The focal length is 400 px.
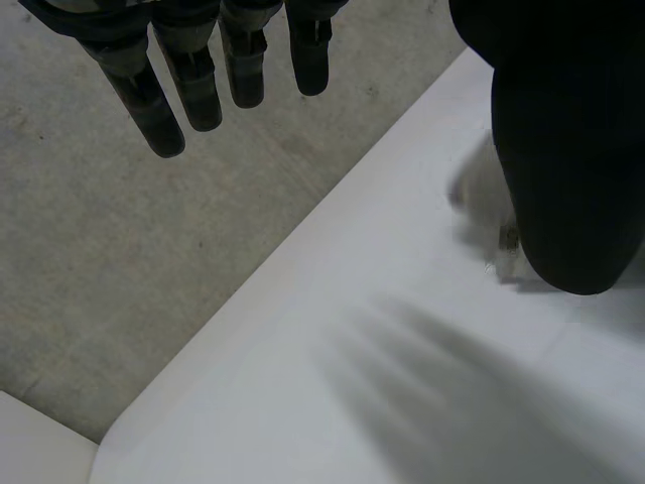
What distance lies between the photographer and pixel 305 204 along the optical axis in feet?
2.389

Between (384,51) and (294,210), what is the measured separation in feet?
1.123

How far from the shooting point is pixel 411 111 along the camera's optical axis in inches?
29.26

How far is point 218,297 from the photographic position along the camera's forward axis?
697 mm

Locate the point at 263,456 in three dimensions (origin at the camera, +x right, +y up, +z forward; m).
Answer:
(-0.049, -0.171, 0.319)

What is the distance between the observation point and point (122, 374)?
66.0cm

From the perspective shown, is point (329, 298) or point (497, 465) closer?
point (497, 465)

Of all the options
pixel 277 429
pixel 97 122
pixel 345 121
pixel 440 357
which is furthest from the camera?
pixel 345 121

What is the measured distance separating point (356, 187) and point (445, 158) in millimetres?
193

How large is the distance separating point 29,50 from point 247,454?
0.610 m

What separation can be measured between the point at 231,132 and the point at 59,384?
49.4 cm

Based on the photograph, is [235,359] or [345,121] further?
[345,121]

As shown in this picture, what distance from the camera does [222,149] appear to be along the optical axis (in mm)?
663

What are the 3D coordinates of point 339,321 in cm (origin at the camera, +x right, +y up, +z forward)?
(1.5, -7.4, 38.7)

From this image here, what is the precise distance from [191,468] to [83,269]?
15.20 inches

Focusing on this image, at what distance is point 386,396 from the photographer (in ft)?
0.910

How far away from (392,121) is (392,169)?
0.227m

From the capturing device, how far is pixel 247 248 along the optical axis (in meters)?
0.703

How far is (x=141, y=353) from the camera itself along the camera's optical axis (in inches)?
26.22

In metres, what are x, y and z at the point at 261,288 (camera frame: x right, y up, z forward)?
(-0.096, -0.067, 0.616)

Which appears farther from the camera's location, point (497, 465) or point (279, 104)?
point (279, 104)

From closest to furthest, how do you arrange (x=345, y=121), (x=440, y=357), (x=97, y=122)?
(x=440, y=357)
(x=97, y=122)
(x=345, y=121)

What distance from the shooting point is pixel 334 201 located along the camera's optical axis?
671 millimetres
